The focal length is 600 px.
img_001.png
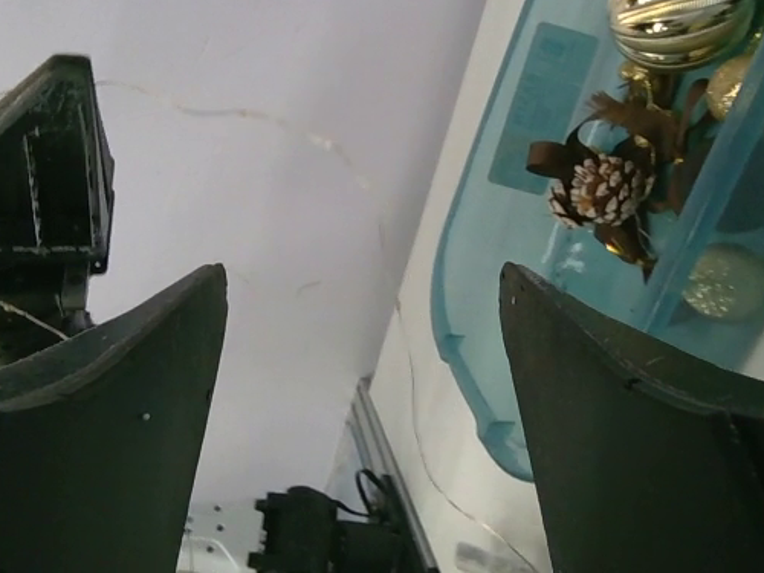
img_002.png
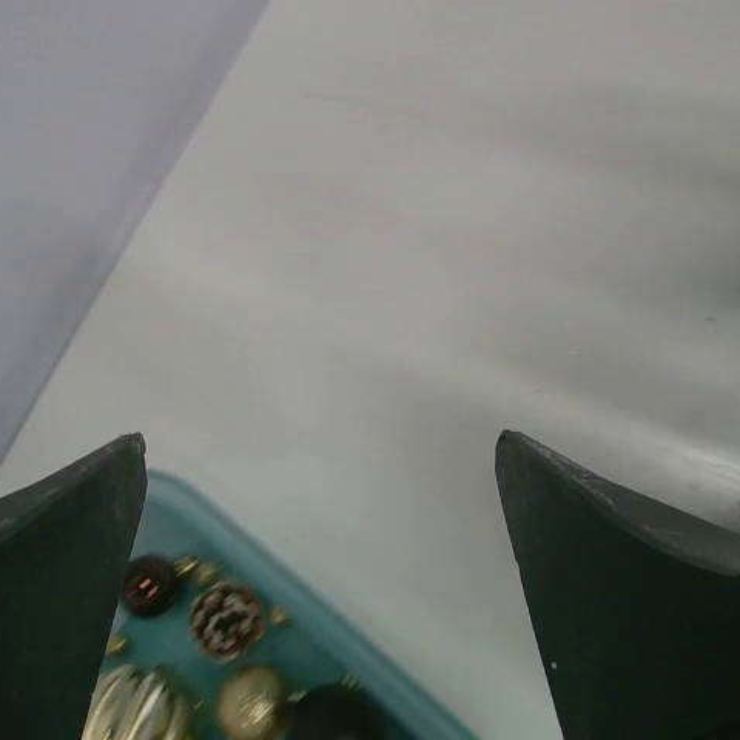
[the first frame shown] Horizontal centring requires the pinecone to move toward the left.
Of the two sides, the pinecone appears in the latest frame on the left.
